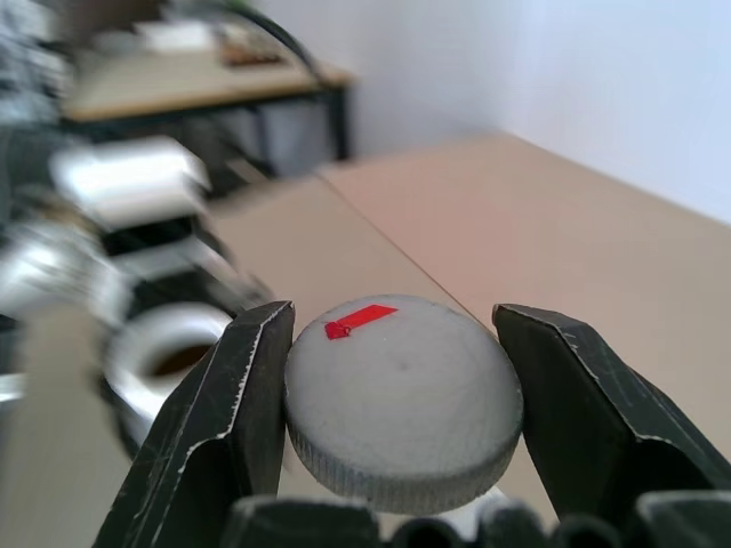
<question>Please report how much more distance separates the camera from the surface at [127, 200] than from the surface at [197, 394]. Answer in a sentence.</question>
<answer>The surface at [127, 200] is farther by 11 cm.</answer>
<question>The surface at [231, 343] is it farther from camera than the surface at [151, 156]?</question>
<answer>nope</answer>
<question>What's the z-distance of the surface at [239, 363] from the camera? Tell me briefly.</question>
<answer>Approximately 7 cm.</answer>
